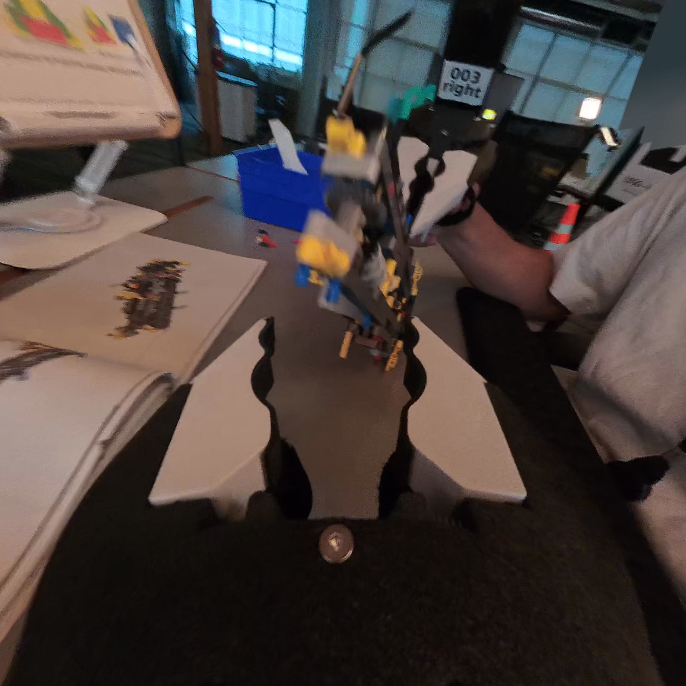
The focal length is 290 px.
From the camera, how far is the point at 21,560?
0.141m

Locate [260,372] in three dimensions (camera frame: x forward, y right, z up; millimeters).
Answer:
(97, -28, -10)

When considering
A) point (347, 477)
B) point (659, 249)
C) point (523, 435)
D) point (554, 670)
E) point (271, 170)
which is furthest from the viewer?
point (271, 170)

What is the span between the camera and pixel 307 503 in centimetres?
19.4

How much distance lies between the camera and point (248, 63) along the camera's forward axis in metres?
4.944

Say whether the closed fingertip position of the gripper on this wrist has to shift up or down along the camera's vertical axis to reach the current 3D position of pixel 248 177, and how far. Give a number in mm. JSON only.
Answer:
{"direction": "up", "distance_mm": 274}

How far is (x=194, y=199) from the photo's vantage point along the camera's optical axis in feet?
1.865

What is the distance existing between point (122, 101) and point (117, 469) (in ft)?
1.559

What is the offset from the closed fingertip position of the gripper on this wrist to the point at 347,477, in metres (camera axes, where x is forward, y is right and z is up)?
(0.061, 0.003, -0.114)

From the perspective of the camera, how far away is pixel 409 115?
252 mm

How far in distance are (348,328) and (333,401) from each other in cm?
8.6

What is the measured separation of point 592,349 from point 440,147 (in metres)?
0.292

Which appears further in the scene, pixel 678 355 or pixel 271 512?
pixel 678 355

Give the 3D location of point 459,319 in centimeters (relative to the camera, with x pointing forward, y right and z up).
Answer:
(42.7, 17.2, 3.5)

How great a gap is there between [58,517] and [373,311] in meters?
0.199

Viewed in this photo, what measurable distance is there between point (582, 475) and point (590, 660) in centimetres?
25.9

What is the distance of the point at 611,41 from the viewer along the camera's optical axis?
4.662m

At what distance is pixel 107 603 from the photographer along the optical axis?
0.150ft

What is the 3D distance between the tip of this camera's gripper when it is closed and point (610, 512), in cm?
24.8

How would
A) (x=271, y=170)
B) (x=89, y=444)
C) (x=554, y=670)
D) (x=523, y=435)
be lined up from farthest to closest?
(x=271, y=170) → (x=89, y=444) → (x=523, y=435) → (x=554, y=670)

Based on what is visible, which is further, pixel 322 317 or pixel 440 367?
pixel 322 317

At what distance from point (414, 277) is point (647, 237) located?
0.913 ft

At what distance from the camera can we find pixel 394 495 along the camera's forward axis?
210mm

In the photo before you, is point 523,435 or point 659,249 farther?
point 659,249

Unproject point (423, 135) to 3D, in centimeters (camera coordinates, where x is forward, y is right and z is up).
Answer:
(24.2, 6.8, 17.5)

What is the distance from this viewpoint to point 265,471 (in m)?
0.070

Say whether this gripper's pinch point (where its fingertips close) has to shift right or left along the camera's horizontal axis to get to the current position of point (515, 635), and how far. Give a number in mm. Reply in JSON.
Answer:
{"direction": "right", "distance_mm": 24}
